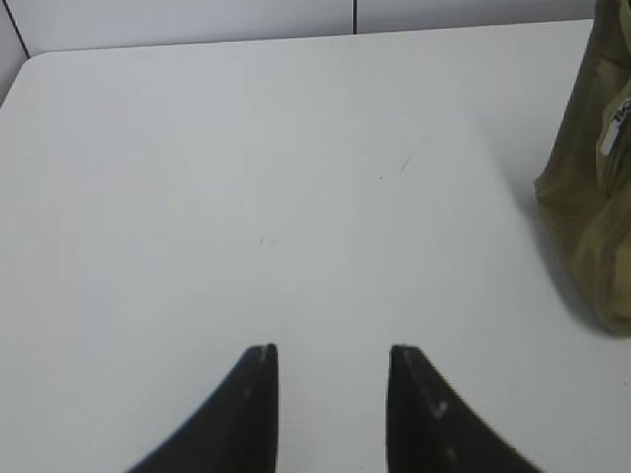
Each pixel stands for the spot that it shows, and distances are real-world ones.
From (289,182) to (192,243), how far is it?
0.105 meters

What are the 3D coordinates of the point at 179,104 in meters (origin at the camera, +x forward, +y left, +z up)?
(0.616, 0.142, 0.137)

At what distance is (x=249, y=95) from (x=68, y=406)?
0.361 meters

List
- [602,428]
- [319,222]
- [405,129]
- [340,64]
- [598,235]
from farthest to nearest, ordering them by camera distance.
1. [340,64]
2. [405,129]
3. [319,222]
4. [598,235]
5. [602,428]

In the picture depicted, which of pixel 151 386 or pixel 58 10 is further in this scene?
pixel 58 10

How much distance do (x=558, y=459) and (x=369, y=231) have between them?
213mm

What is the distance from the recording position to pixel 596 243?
16.16 inches

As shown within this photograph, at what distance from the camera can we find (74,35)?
0.689 metres

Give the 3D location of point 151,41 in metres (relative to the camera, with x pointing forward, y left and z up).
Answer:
(0.704, 0.195, 0.232)

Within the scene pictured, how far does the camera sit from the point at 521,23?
69.9cm

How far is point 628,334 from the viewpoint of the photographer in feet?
1.328

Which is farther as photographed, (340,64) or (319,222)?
(340,64)

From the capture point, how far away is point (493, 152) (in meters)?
0.543

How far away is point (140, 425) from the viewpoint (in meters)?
0.377

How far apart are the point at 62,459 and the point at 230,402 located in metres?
0.325

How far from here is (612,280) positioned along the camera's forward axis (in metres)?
0.383

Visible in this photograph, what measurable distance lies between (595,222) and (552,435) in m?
0.157

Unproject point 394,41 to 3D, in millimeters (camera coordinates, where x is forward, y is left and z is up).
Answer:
(683, -92, 227)

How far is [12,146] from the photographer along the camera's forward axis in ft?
1.898

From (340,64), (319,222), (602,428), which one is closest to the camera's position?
(602,428)

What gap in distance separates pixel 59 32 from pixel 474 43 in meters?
0.477

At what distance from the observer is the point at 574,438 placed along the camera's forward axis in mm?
360

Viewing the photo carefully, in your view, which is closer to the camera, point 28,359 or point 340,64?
point 28,359
